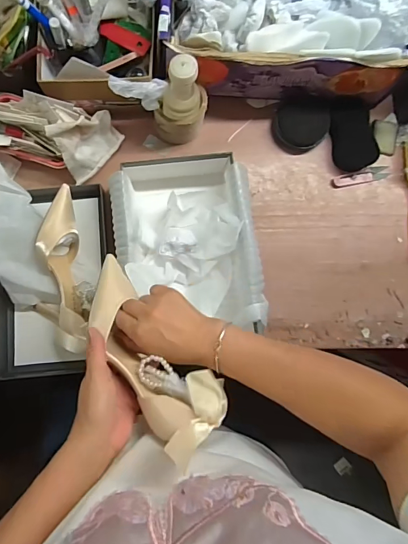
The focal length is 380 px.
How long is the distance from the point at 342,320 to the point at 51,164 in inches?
21.47

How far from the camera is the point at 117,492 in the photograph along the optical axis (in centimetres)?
34.3

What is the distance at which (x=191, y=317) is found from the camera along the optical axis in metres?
0.461

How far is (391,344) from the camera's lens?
2.248 ft

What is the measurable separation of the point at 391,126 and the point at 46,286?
25.57 inches

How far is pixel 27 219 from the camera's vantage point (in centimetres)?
55.8

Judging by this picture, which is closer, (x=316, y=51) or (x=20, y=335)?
(x=316, y=51)

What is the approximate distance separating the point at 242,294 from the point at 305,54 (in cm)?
36.1

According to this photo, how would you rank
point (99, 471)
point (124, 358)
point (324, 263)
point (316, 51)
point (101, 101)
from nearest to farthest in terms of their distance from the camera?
1. point (99, 471)
2. point (124, 358)
3. point (316, 51)
4. point (101, 101)
5. point (324, 263)

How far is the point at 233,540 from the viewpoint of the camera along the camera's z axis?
262mm

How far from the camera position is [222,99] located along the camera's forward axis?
0.674 meters

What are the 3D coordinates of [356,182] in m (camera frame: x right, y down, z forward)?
(0.258, -0.164, 0.692)

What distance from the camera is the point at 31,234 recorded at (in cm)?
56.3

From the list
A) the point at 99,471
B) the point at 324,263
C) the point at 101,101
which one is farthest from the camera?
the point at 324,263

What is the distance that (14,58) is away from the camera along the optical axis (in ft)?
1.782

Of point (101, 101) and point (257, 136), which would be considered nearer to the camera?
point (101, 101)

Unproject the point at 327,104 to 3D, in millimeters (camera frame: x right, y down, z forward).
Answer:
(207, -292, 656)

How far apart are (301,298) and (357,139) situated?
0.287 metres

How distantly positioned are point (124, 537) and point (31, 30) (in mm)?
659

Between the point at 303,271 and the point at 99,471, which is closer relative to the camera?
the point at 99,471

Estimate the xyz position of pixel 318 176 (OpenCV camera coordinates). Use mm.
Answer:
(195, -176, 691)

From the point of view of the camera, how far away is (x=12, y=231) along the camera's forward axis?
0.544 meters

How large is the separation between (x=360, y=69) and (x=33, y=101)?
0.506 metres
